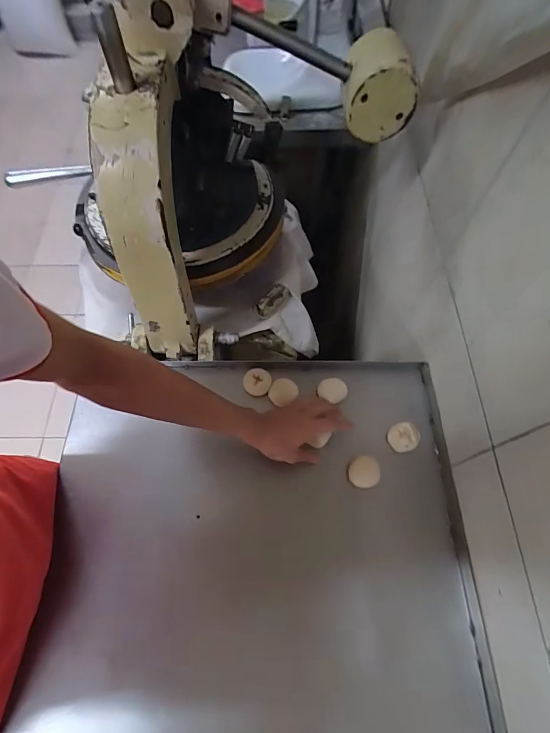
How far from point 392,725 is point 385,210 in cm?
98.7

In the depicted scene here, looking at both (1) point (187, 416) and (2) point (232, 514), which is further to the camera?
(2) point (232, 514)

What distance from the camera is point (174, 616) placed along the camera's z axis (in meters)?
0.524

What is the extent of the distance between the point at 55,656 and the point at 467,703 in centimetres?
55.2

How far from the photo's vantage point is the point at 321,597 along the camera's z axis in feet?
1.859

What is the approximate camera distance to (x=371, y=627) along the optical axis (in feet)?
1.768

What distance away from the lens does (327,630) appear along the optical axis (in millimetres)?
538

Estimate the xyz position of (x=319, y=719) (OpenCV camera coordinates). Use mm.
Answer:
(59, 469, 456)

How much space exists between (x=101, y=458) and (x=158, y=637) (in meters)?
0.282

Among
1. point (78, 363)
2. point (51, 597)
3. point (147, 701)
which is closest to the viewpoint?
point (78, 363)

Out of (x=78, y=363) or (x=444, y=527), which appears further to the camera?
(x=444, y=527)

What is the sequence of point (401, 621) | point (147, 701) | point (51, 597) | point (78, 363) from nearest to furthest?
point (78, 363) < point (147, 701) < point (51, 597) < point (401, 621)

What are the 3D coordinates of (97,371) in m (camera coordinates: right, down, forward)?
(-0.197, 0.007, 0.388)

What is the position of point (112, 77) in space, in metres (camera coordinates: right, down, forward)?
(-0.203, -0.356, 0.454)

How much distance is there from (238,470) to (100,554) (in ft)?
0.827

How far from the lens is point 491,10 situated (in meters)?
0.414

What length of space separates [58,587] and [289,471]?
395 millimetres

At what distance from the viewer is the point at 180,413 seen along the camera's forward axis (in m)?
0.447

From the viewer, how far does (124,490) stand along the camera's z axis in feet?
1.891

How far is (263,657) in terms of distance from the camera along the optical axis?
0.508 meters

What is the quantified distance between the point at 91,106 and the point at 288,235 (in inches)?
18.75

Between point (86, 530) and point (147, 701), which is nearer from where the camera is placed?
point (147, 701)

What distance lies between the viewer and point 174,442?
1.988 ft
